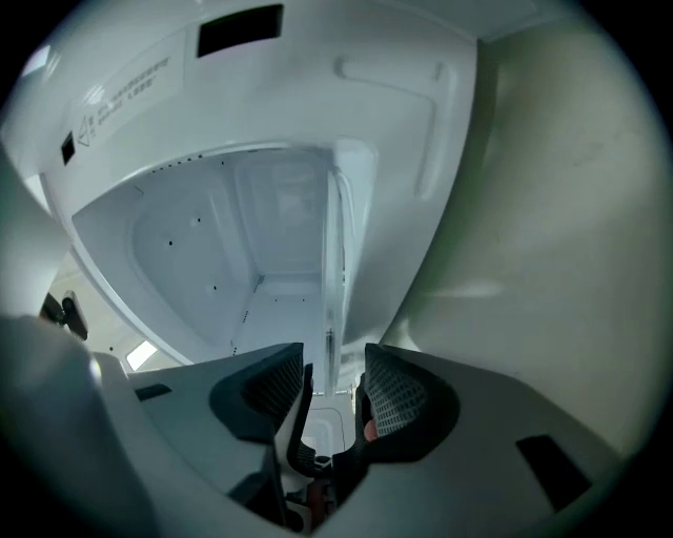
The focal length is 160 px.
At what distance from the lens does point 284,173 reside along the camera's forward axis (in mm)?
255

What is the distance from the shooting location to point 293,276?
32.5 centimetres
